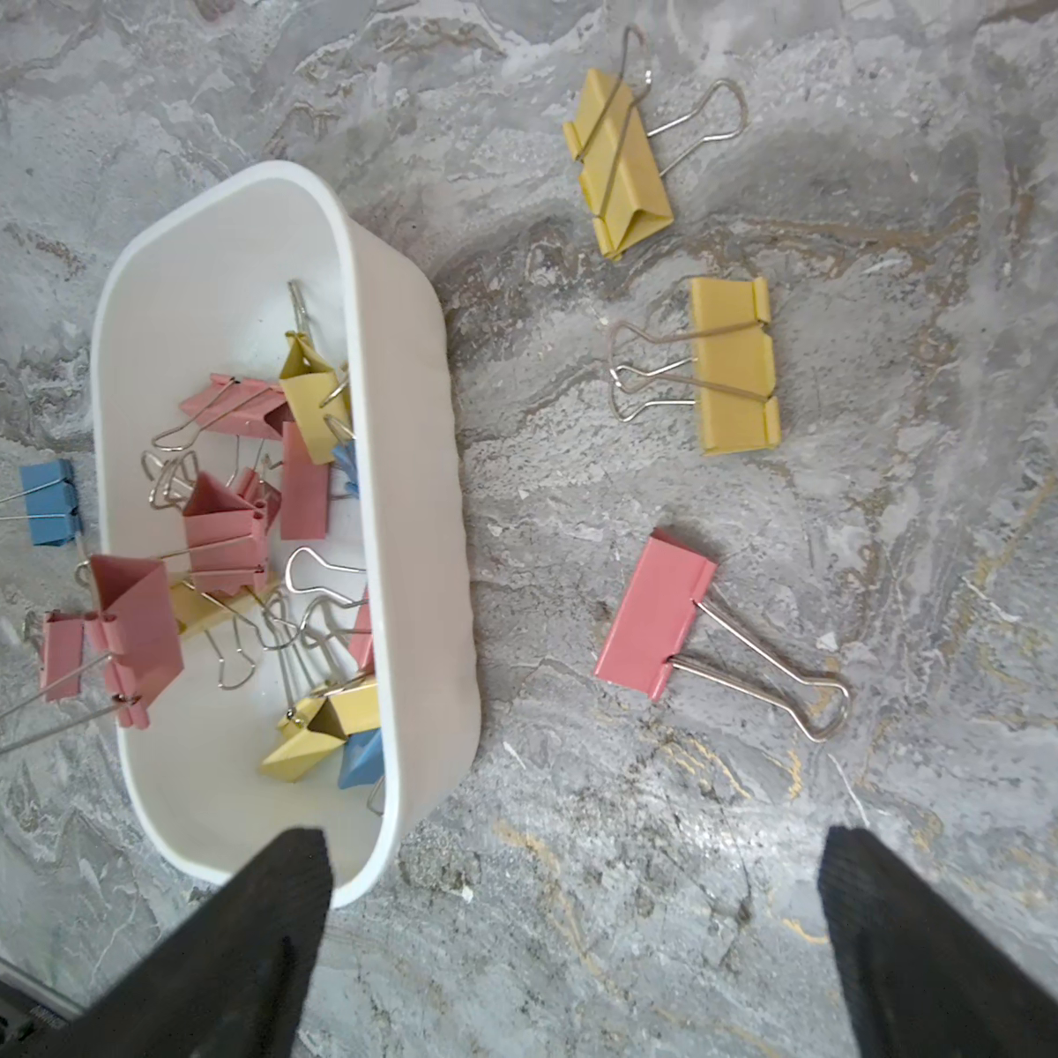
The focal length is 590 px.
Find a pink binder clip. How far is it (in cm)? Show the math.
Position in the image: (221, 519)
Edge pixels: (213, 591), (236, 494)
Apparent span = sqrt((236 - 213)^2 + (591 - 494)^2) = 100 px
True span: about 4.4 cm
Distance = focal length * true span / apparent span = 590 * 4.4 / 100 = 26.0 cm
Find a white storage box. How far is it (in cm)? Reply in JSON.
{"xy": [192, 314], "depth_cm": 28.2}
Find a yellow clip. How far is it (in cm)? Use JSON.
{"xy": [309, 376], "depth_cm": 22.8}
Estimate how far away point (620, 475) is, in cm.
22.1
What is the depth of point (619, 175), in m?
0.197
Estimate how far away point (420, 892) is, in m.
0.268
